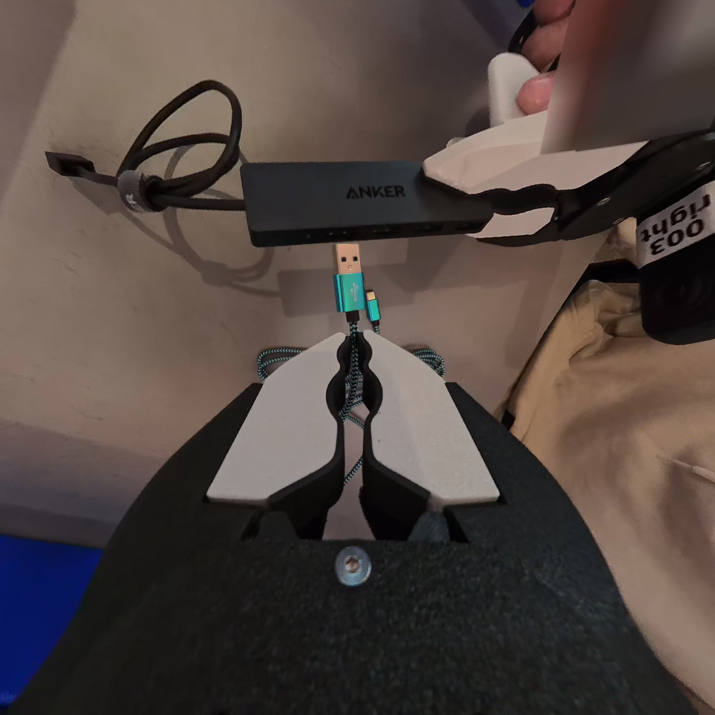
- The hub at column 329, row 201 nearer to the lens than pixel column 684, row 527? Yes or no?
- yes
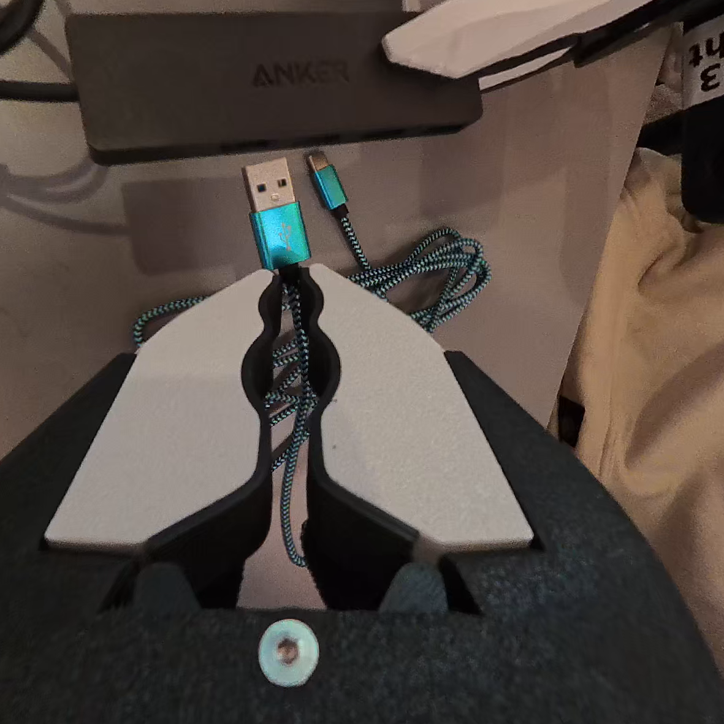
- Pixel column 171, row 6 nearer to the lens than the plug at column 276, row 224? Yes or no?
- no
